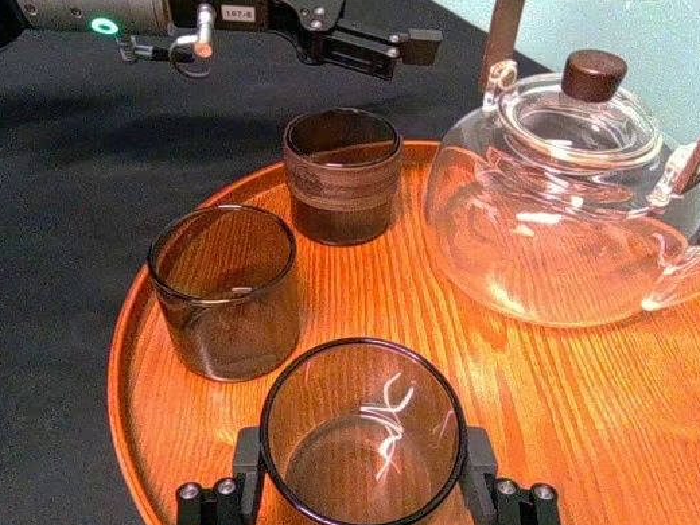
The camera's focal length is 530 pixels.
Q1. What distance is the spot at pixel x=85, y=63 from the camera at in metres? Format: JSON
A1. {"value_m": 0.540}

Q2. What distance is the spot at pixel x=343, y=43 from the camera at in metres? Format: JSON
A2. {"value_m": 0.296}

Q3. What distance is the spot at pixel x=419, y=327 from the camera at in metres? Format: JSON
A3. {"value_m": 0.285}

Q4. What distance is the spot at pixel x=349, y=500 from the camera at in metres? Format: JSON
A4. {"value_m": 0.188}

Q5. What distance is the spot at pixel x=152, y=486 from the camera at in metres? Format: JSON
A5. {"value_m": 0.214}

